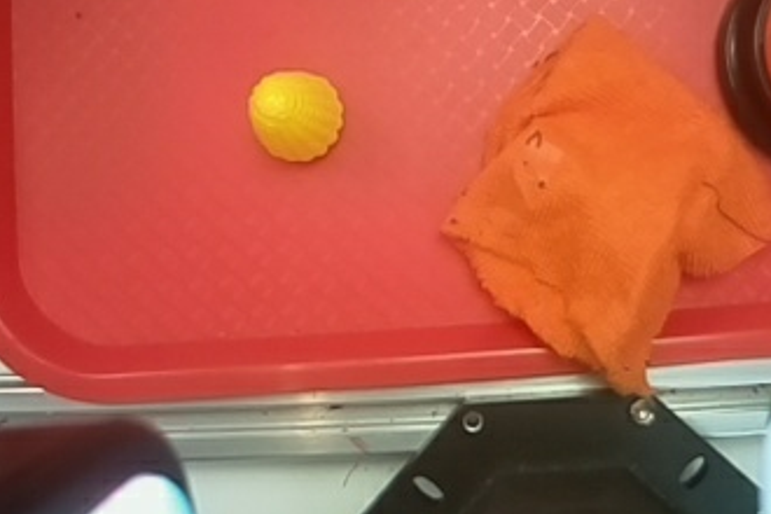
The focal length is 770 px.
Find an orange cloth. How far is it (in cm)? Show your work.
Location: (613, 190)
Endpoints: (518, 316), (699, 103)
Size in the image = √((699 - 518)² + (316 - 103)²) = 280 px
True size ≈ 9.8 cm
Distance from the camera = focal length · true size / size in the image = 770 · 9.8 / 280 = 27.0 cm
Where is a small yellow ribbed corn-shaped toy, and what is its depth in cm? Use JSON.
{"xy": [295, 110], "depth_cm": 26.5}
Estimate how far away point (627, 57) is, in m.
0.28
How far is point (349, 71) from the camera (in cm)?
29.2
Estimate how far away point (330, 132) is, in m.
0.28
